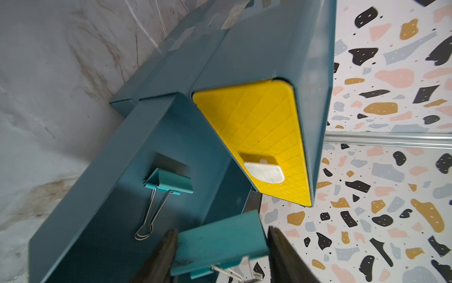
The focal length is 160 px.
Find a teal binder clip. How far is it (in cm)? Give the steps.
Position in the image: (214, 246)
Opposite edges: (177, 242), (267, 247)
Size in pixels = √((267 - 177)² + (247 - 242)²) = 90 px
Physical size ≈ 4.8 cm
Distance from the camera = focal length × physical size / size in pixels = 160 × 4.8 / 90 = 8.5 cm
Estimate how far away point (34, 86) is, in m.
0.16
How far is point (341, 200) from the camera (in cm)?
49.6
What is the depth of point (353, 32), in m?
0.27
